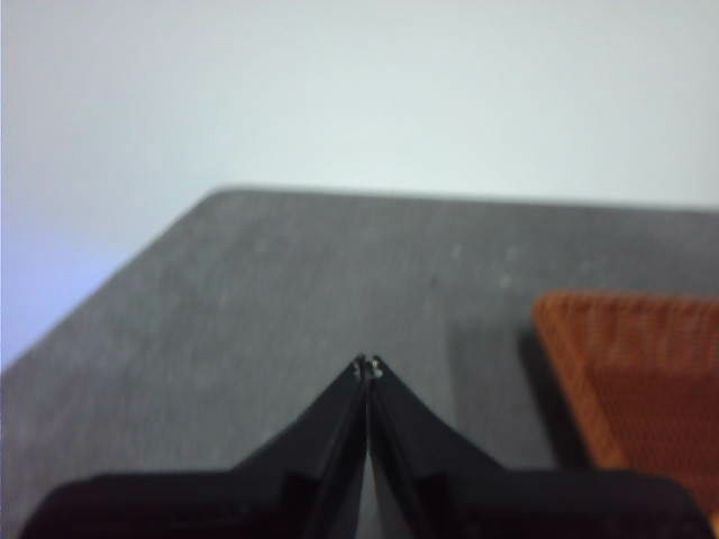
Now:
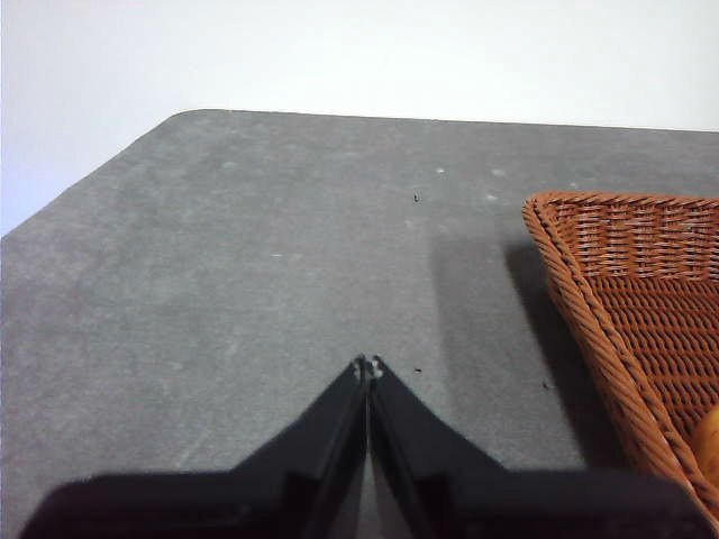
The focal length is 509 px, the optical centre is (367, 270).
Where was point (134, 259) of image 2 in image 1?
[177, 344]
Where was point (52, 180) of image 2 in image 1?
[95, 248]
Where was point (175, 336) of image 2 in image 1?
[215, 423]
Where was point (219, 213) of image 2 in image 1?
[253, 296]
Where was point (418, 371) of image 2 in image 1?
hidden
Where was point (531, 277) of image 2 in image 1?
[542, 367]
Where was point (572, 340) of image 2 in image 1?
[579, 435]
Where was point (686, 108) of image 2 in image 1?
[694, 188]
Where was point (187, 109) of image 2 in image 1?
[221, 183]
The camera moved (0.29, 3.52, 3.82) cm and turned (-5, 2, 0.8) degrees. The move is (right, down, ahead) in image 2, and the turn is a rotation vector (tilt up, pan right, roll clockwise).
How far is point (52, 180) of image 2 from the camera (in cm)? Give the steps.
In image 1: (95, 248)
Lens distortion: small
Without the rotation = (95, 248) rotated by (5, -2, -0.8) degrees = (69, 206)
Shift in y = 206 - 180 = 26 px
Pixels from centre = 206 - 270 = -64 px
Depth = (focal length × move down - pixels from centre × move ahead) / shift = (509 × 3.52 - (-64) × 3.82) / 26 = (1791.68 - (-244.48)) / 26 = 2036.16 / 26 = 78.3 cm
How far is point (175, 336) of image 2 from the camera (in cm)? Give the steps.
In image 1: (215, 423)
Lens distortion: small
Without the rotation = (215, 423) rotated by (5, -2, -0.8) degrees = (201, 379)
Shift in y = 379 - 336 = 43 px
Pixels from centre = 379 - 270 = 109 px
Depth = (focal length × move down - pixels from centre × move ahead) / shift = (509 × 3.52 - 109 × 3.82) / 43 = (1791.68 - 416.38) / 43 = 1375.3 / 43 = 32.0 cm
